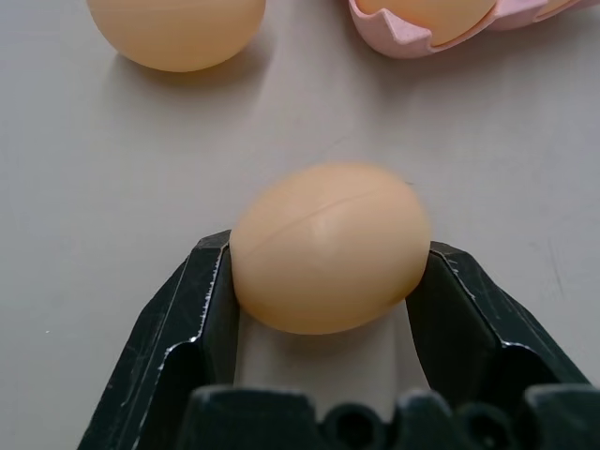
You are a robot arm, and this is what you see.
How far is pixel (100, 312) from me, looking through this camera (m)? Looks like 0.091 m.
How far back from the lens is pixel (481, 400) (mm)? Roughly 65 mm.
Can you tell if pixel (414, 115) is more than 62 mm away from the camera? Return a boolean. true
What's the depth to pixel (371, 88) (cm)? Looks like 13.1 cm.
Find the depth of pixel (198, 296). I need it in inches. Roughly 2.7 in.
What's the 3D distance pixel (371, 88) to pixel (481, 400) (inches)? ~4.1 in
